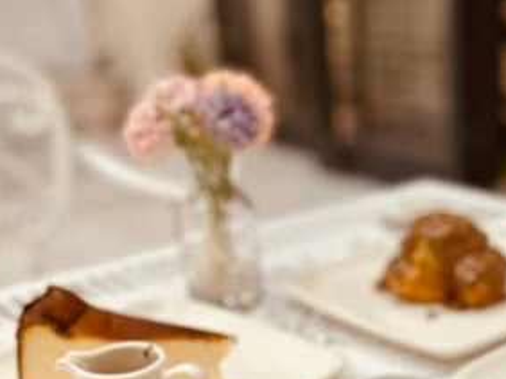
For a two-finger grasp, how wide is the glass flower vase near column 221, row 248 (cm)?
5.1 cm
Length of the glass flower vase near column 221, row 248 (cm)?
It comes to about 8.2 cm.
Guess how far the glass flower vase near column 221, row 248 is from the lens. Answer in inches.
Looks like 35.4 in.
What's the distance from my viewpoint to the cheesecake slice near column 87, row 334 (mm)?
Around 720 mm.
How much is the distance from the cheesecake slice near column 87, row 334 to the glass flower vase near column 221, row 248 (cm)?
Around 19.4 cm.
